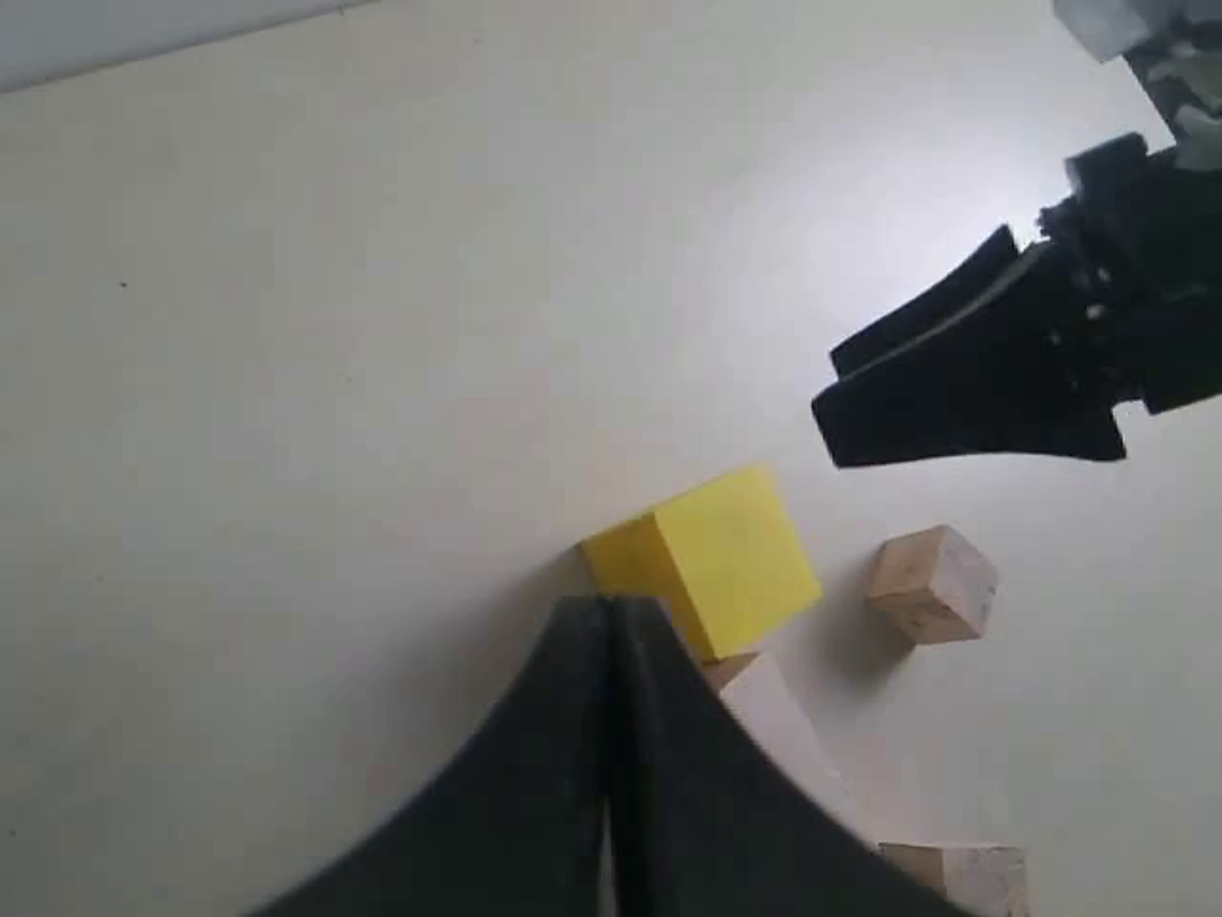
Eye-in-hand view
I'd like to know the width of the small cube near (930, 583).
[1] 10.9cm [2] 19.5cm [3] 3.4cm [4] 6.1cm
4
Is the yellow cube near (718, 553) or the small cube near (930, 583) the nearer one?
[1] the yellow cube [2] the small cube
1
